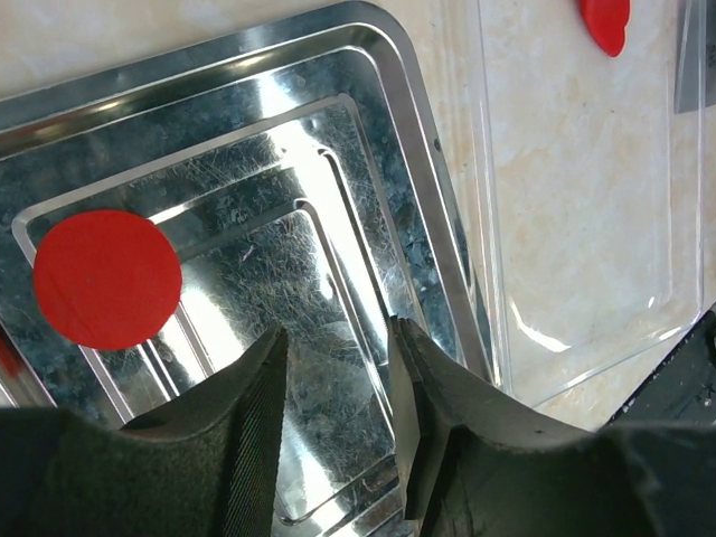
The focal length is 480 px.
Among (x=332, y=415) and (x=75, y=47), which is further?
(x=332, y=415)

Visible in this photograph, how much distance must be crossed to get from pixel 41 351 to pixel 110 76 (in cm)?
12.5

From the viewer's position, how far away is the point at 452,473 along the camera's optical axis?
76 millimetres

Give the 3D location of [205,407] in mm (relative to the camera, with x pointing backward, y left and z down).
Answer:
(-81, 26, 24)

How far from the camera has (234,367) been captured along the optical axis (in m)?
0.103

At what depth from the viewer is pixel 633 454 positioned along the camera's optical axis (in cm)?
3.7

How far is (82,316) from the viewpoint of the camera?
21.3 centimetres

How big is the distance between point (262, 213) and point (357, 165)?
0.204 feet

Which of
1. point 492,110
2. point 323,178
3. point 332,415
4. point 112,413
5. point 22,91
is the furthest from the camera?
point 492,110

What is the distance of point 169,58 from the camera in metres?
0.217

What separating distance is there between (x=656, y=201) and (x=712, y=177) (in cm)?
8.8

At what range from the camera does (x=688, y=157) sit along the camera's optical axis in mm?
434

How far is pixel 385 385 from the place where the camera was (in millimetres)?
307

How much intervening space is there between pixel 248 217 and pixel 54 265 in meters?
0.091

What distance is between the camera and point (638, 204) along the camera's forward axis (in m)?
0.409

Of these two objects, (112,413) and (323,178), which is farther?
(323,178)

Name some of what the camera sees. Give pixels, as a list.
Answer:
- dough (605, 20)

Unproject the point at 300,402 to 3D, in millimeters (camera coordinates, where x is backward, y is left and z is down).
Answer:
(-278, 34, 77)
